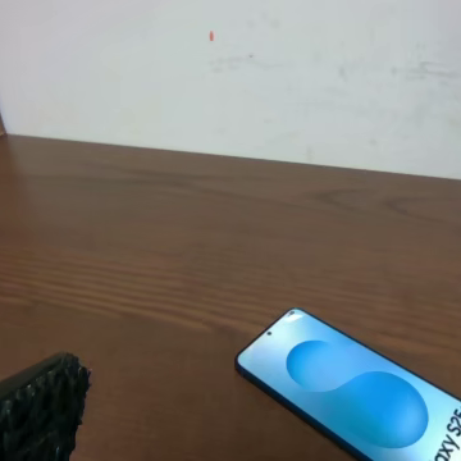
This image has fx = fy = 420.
To aim the arm at the phone, jog it 6.2 cm right and 14.7 cm down.
The along-axis distance from the fingertips to the phone works out to 11.4 cm.
